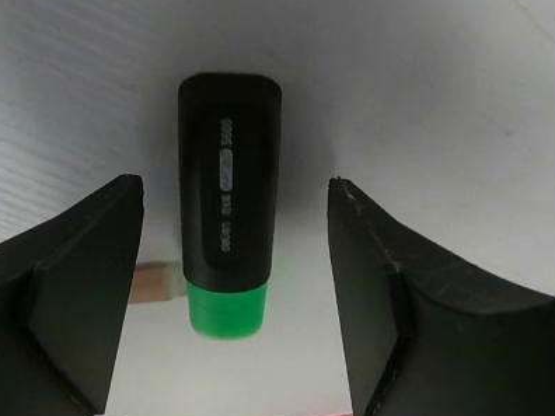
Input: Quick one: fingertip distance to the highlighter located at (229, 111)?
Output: About 30 millimetres from the highlighter located at (229, 111).
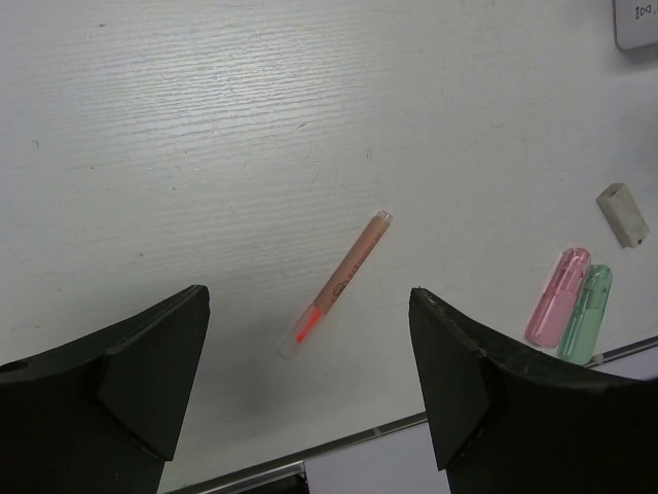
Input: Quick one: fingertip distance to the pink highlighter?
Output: About 260 millimetres from the pink highlighter.
